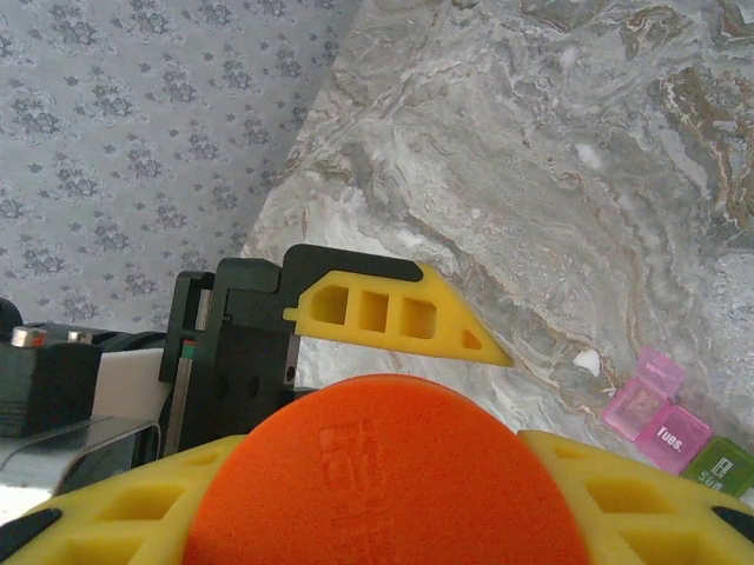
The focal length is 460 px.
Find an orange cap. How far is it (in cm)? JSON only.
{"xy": [383, 470], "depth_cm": 6.3}
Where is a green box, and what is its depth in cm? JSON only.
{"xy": [723, 467], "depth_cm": 27.7}
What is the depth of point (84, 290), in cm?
65.5
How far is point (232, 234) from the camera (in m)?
0.770
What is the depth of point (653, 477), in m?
0.070
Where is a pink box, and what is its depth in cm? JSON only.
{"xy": [676, 434], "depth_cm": 29.6}
